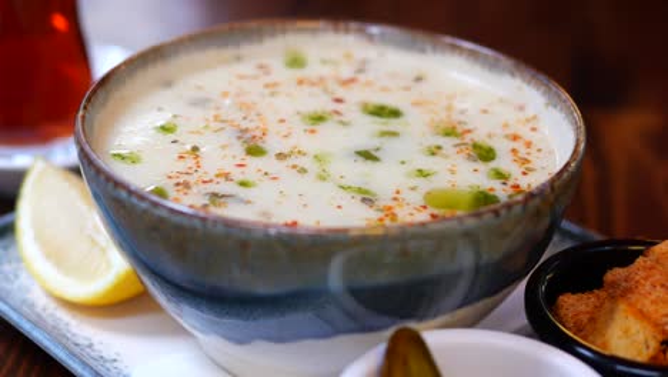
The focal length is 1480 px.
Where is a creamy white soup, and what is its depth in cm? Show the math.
Location: (330, 133)
Opposite edges: (99, 129), (548, 137)
Apparent size = √((548 − 99)² + (137 − 129)²) = 449 px
Actual size ≈ 13.7 cm
Depth = focal length × actual size ÷ apparent size = 1480 × 13.7 ÷ 449 = 45.2 cm
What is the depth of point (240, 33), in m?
0.511
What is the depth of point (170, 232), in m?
0.373
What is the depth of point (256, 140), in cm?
44.3
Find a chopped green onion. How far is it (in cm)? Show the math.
Location: (458, 199)
Opposite edges: (424, 199), (498, 200)
Apparent size = √((498 − 424)² + (200 − 199)²) = 74 px
Actual size ≈ 2.0 cm
Depth = focal length × actual size ÷ apparent size = 1480 × 2.0 ÷ 74 = 40.0 cm
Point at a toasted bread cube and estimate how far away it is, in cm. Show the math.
Location: (624, 332)
Opposite edges: (594, 320), (660, 346)
Apparent size = √((660 − 594)² + (346 − 320)²) = 71 px
Actual size ≈ 1.8 cm
Depth = focal length × actual size ÷ apparent size = 1480 × 1.8 ÷ 71 = 37.5 cm
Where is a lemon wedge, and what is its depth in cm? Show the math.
Location: (69, 240)
Opposite edges: (26, 173), (109, 303)
Apparent size = √((109 − 26)² + (303 − 173)²) = 154 px
Actual size ≈ 5.0 cm
Depth = focal length × actual size ÷ apparent size = 1480 × 5.0 ÷ 154 = 48.1 cm
